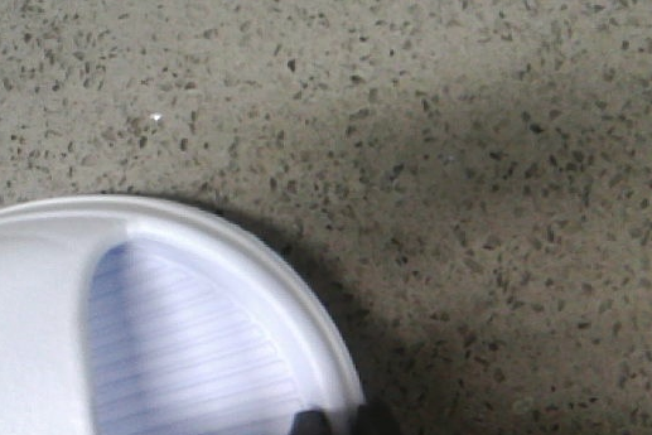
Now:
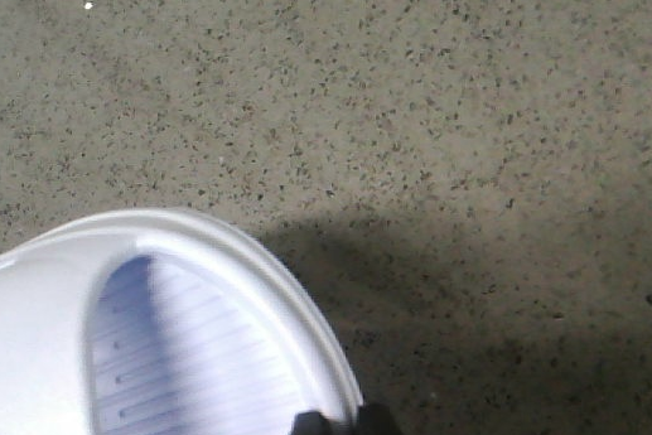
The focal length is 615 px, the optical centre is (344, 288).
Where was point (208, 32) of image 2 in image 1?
out of view
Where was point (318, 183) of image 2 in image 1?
out of view
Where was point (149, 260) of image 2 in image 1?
moved
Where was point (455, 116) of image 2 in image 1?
out of view
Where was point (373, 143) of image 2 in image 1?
out of view
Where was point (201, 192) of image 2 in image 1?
out of view
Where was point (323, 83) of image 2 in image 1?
out of view
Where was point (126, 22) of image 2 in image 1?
out of view
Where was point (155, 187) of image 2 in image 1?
out of view
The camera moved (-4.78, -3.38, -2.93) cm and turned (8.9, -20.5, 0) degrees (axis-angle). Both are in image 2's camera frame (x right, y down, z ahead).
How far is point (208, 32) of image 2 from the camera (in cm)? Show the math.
Match in image 1: out of view, so can't triangulate
Depth by eye ≈ 29.7 cm
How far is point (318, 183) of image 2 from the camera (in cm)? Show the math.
Match in image 1: out of view, so can't triangulate
Depth by eye ≈ 24.7 cm
